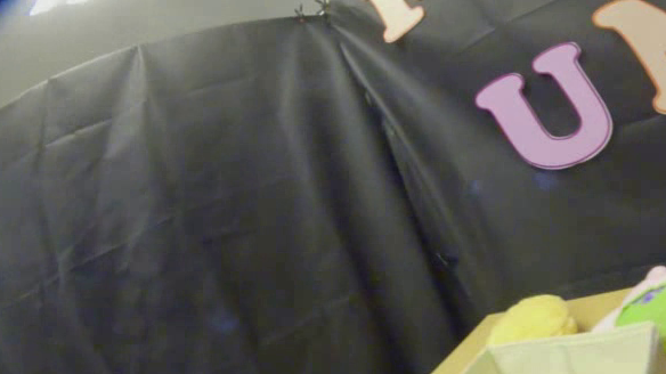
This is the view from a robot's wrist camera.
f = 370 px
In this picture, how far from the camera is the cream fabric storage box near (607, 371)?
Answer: 21.9 cm.
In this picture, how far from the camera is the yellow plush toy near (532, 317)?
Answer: 49.9 cm.
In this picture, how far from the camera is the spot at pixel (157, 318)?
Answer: 71.4 cm.
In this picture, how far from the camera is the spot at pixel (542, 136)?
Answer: 80.2 cm.
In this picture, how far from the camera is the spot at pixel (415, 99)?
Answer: 108.1 cm.
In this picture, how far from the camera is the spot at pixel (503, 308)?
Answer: 96.9 cm.
